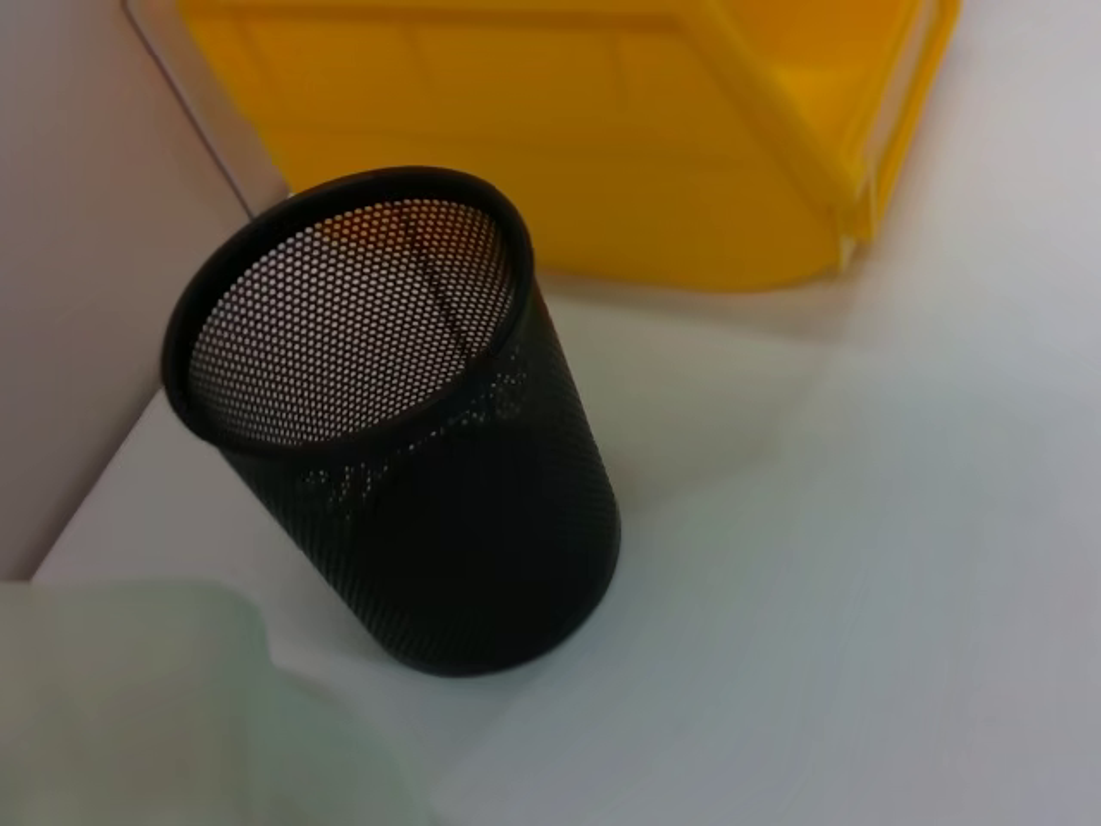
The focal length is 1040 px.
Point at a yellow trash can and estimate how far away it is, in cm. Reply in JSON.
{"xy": [570, 157], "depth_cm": 30.3}
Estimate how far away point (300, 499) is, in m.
0.211
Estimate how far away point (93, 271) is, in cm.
34.9
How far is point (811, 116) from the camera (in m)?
0.372
